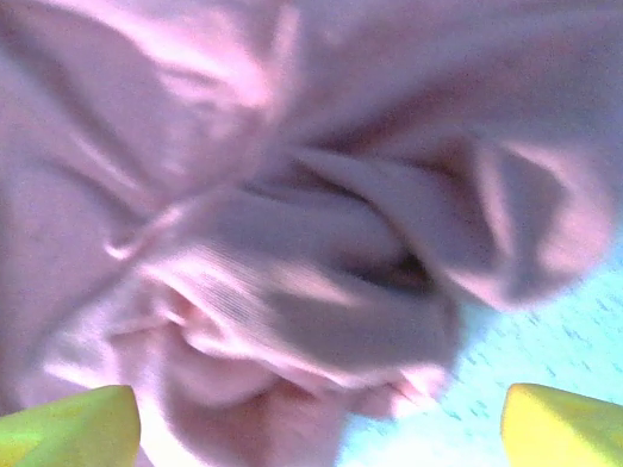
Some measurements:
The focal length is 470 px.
hand-frame displacement to the pink cloth at x=230, y=172:
3.7 cm left; 0.9 cm up; 12.2 cm forward.
